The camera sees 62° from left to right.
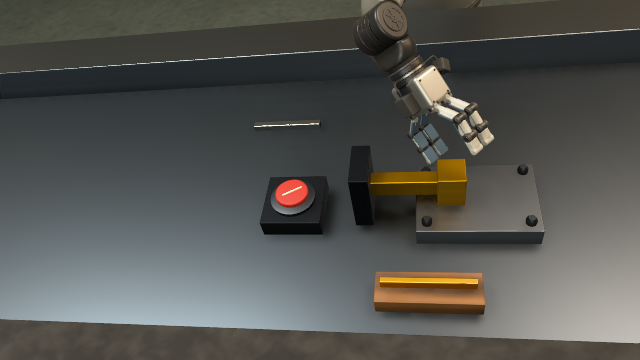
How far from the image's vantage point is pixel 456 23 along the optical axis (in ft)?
4.18

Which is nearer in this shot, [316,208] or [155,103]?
[316,208]

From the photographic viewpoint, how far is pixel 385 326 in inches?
35.14

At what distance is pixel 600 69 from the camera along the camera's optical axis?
1.22m

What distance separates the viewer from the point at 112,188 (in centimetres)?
122.4

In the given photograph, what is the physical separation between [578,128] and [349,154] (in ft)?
1.58

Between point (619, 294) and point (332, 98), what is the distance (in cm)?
74.4

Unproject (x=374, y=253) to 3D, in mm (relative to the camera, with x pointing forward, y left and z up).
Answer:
(991, -102, -137)

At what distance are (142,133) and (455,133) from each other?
0.77 m

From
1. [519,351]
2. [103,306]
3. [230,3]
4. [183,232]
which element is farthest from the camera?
[230,3]

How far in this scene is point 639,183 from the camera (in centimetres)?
99.7

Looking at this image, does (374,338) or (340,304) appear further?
(340,304)

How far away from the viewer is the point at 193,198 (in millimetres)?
1161

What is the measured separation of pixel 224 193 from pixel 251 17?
7.734ft

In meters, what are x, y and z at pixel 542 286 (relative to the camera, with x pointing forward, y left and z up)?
(0.893, -0.374, -0.179)

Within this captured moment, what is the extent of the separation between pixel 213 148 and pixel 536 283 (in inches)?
29.82

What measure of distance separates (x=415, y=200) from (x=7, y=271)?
859 millimetres

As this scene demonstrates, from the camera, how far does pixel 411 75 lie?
0.89 metres

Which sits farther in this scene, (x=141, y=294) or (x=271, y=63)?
(x=271, y=63)

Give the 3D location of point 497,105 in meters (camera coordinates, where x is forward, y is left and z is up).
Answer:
(1.195, -0.400, 0.168)

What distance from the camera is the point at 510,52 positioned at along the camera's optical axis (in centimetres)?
123.1

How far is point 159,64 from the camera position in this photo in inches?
54.34

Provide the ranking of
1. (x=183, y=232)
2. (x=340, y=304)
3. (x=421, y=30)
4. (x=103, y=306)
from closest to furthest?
(x=340, y=304) → (x=103, y=306) → (x=183, y=232) → (x=421, y=30)
